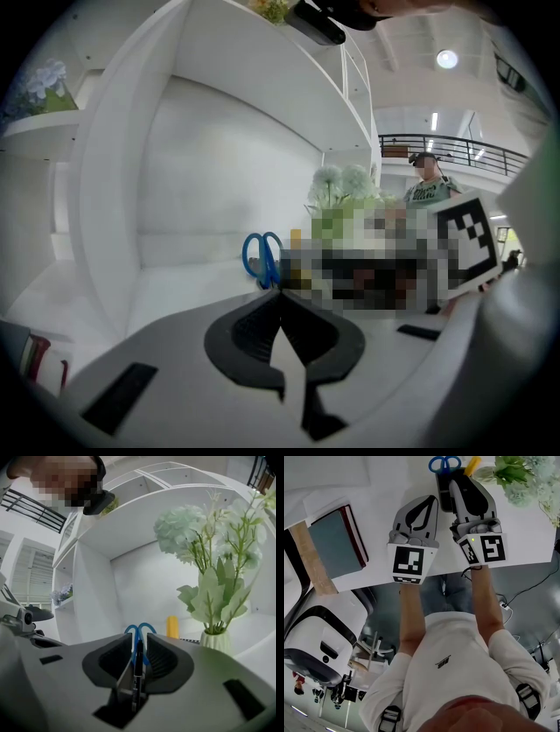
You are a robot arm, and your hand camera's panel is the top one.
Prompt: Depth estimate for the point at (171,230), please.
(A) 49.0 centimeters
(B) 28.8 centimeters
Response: (B) 28.8 centimeters

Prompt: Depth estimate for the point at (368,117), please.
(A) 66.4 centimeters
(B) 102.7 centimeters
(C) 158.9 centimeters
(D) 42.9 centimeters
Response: (D) 42.9 centimeters

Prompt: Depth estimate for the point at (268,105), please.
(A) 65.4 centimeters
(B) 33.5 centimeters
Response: (B) 33.5 centimeters

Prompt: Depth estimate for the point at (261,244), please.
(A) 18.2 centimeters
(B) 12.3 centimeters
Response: (A) 18.2 centimeters

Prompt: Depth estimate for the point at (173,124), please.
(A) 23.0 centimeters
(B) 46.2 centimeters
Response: (A) 23.0 centimeters

